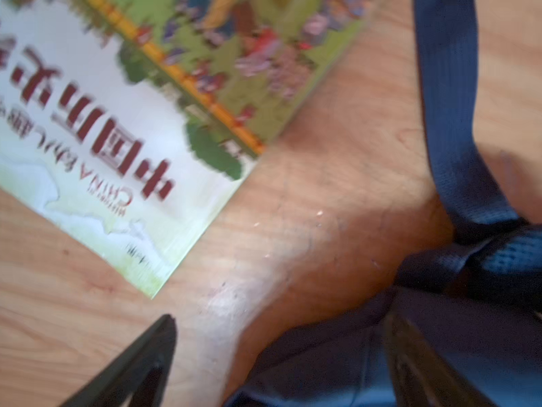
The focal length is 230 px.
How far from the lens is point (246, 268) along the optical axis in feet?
0.468

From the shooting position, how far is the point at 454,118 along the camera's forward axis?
0.376 ft

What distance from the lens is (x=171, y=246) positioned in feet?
0.449

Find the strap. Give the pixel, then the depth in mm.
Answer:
[447, 105], 113 mm

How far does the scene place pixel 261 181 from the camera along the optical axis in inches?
5.07

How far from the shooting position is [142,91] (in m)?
0.115

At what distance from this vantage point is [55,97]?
11.8 centimetres

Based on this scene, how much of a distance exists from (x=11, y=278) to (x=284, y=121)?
0.191 metres

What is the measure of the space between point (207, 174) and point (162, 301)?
85mm

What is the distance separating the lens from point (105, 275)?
0.481ft

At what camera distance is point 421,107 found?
0.117 meters

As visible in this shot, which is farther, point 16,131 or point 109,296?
point 109,296

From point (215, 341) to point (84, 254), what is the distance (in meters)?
0.096

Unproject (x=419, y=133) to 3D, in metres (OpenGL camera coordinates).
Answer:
(0.081, 0.036, -0.121)

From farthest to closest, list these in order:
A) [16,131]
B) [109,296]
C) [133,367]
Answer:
1. [109,296]
2. [16,131]
3. [133,367]

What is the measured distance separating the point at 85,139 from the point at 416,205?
7.30 inches

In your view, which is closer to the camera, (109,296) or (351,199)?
(351,199)

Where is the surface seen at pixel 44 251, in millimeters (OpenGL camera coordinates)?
(-138, -27, -144)

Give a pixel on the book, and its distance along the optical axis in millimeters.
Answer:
(88,123), 120 millimeters
